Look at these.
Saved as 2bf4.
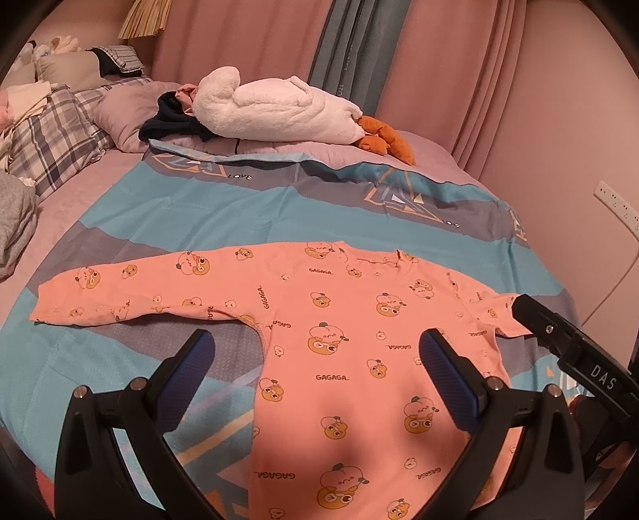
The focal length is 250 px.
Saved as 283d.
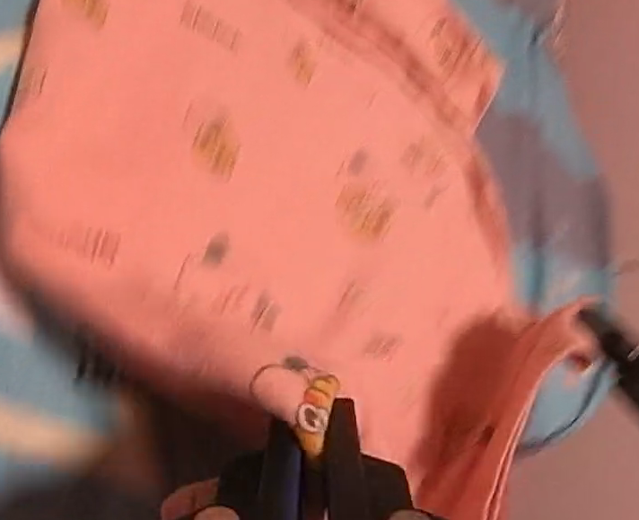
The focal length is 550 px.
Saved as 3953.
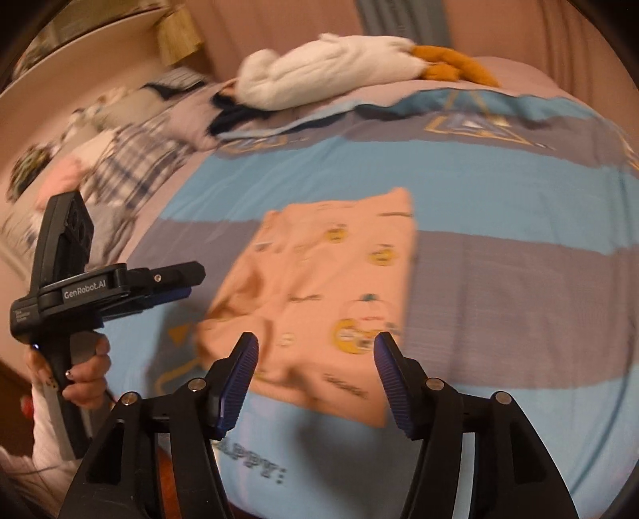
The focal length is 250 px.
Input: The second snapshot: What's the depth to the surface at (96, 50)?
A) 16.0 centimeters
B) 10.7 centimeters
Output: A
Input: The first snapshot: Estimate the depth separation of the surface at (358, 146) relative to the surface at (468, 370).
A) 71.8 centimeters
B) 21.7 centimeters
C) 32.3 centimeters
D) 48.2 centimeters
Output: A
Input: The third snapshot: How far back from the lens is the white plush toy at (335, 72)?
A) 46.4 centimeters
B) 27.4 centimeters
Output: A
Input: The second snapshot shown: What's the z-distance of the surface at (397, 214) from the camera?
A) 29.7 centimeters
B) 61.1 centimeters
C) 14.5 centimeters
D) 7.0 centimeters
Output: A
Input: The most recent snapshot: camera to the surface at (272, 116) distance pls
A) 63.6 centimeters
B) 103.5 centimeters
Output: A
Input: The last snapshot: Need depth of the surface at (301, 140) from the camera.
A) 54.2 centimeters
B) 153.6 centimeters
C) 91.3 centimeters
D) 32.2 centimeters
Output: A
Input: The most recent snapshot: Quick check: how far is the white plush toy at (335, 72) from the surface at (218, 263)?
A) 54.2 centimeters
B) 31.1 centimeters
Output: A
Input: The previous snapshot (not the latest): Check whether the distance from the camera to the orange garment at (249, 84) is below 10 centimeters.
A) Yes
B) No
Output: B
